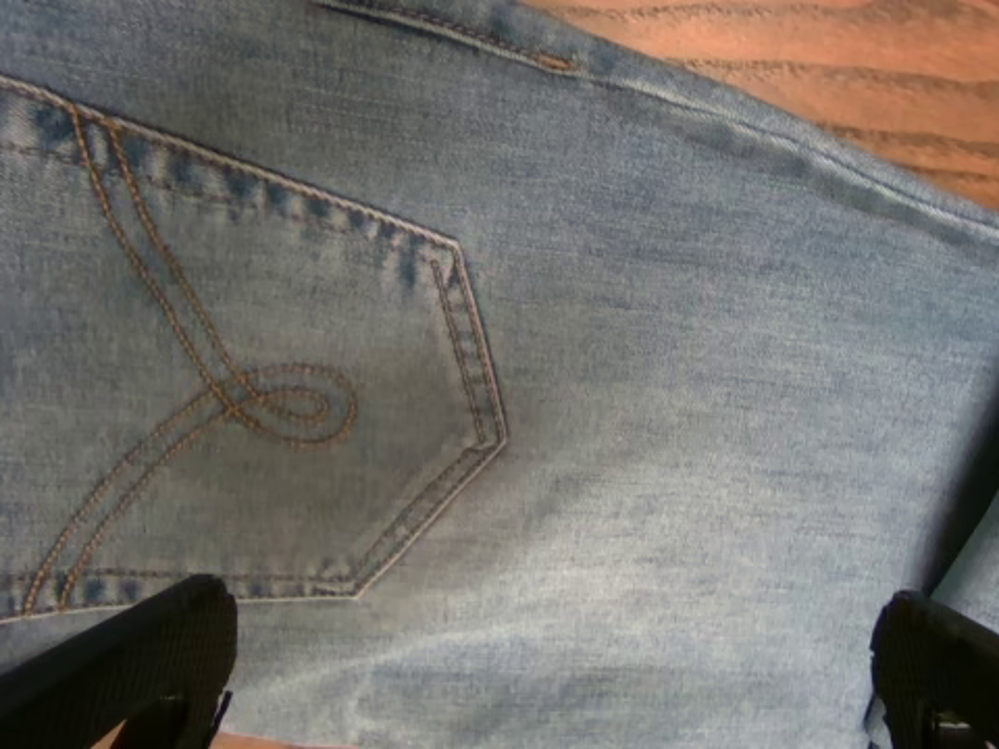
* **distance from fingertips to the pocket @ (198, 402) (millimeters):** 142
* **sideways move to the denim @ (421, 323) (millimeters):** left 39
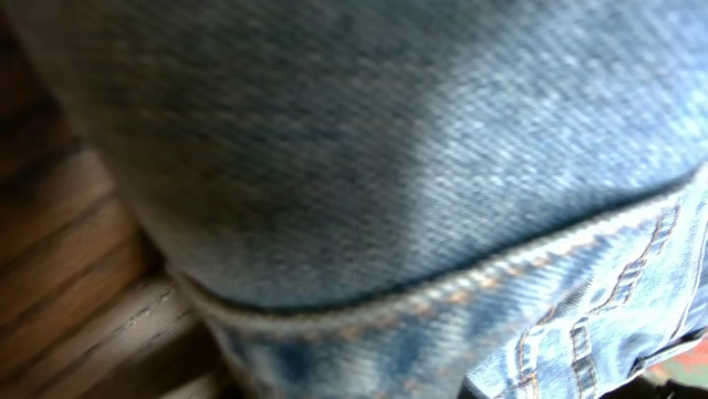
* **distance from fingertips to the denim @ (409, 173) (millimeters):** 55
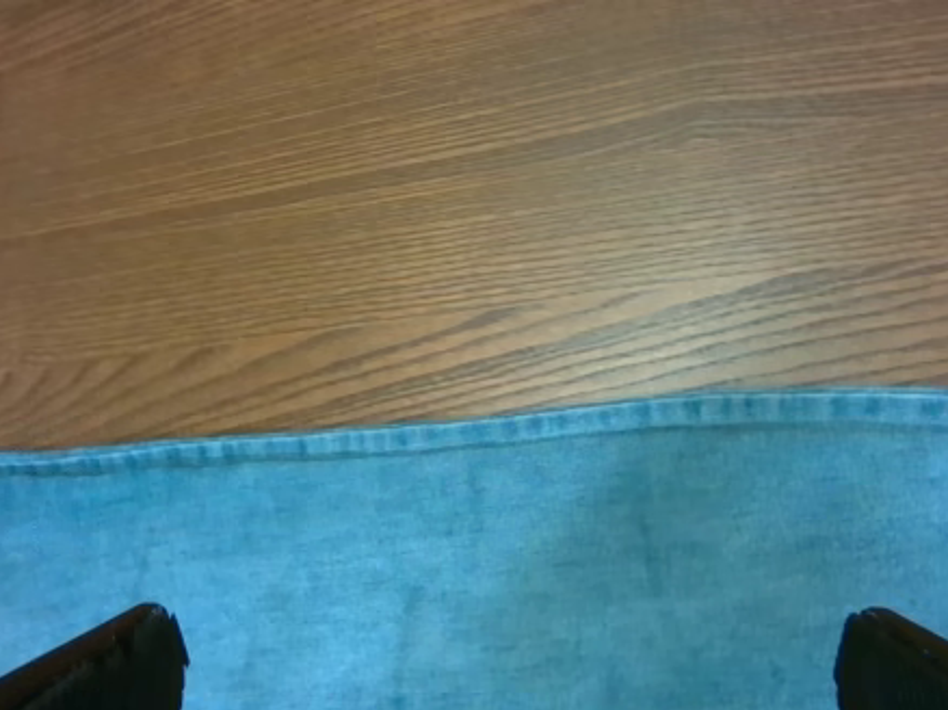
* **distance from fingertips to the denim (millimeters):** 291
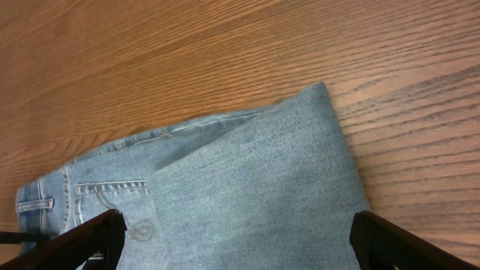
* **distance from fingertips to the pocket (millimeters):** 232
